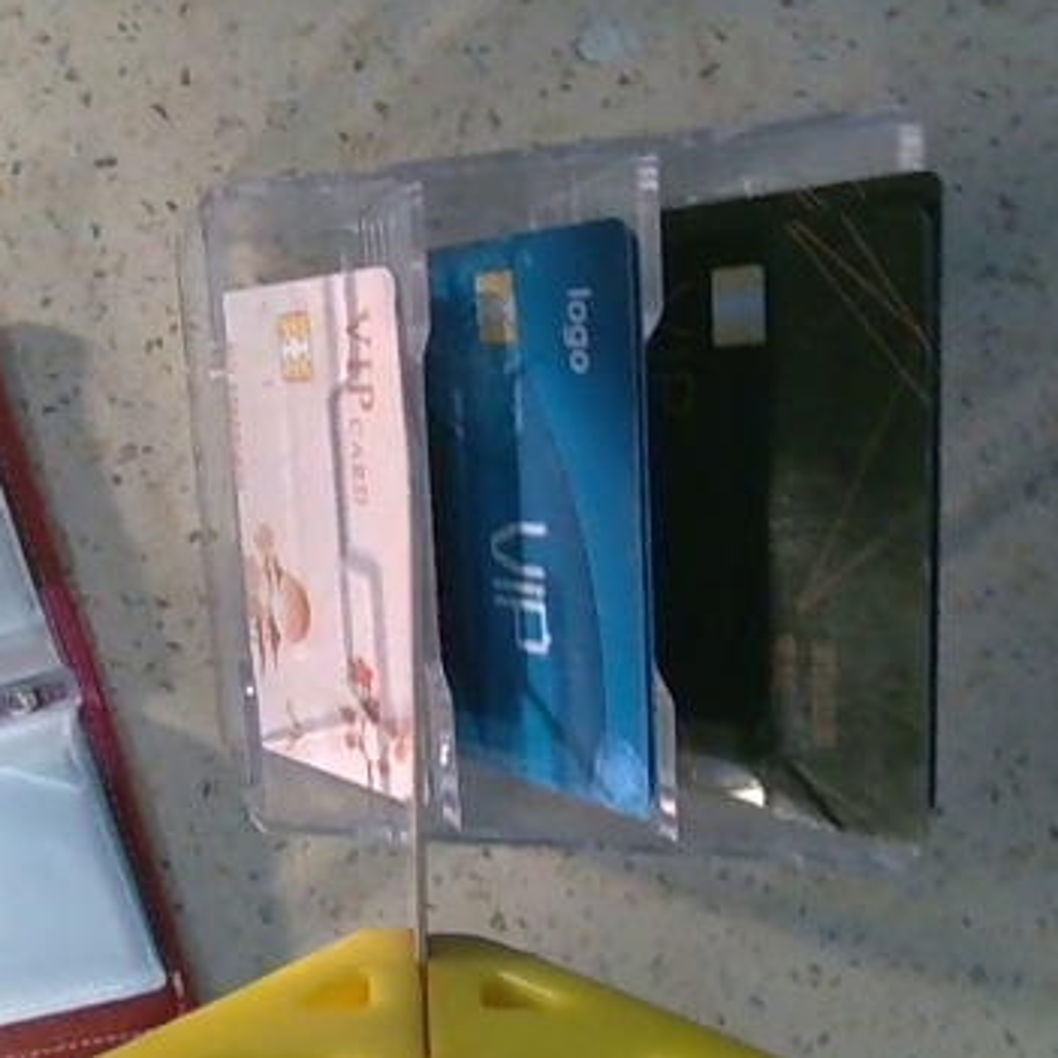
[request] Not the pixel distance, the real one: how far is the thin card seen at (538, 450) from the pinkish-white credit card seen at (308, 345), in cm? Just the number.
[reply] 4.0
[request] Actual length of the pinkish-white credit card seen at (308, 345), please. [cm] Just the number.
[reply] 8.4
